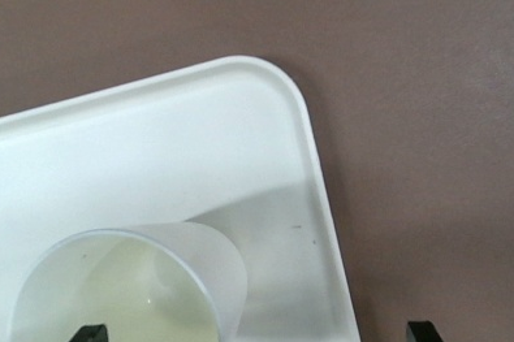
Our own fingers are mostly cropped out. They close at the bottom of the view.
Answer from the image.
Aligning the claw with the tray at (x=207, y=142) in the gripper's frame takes 2.9 cm to the left and 5.2 cm up.
